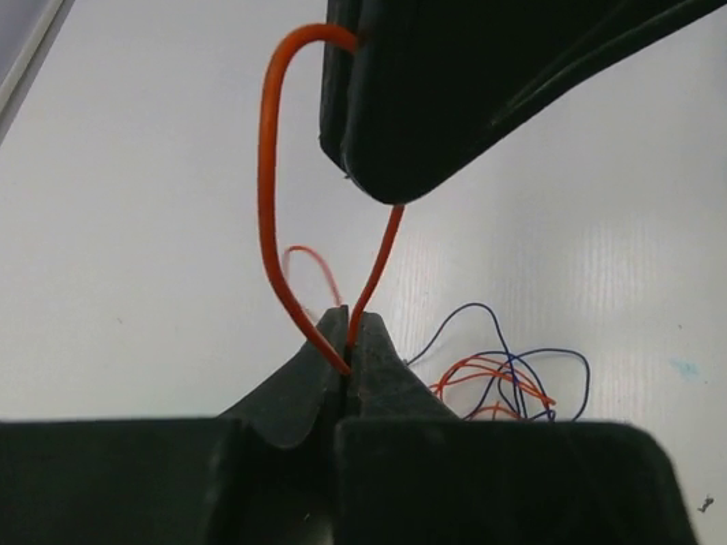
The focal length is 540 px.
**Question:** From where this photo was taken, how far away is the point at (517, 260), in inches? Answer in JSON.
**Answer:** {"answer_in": 16.0}

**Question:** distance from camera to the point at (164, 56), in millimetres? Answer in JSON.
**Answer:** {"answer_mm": 550}

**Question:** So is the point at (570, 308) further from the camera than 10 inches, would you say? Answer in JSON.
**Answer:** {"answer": true}

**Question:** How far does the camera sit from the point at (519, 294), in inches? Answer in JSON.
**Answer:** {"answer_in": 15.6}

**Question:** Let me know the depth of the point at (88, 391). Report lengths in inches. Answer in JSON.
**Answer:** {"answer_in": 16.3}

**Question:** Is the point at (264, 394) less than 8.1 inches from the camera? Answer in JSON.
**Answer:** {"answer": true}

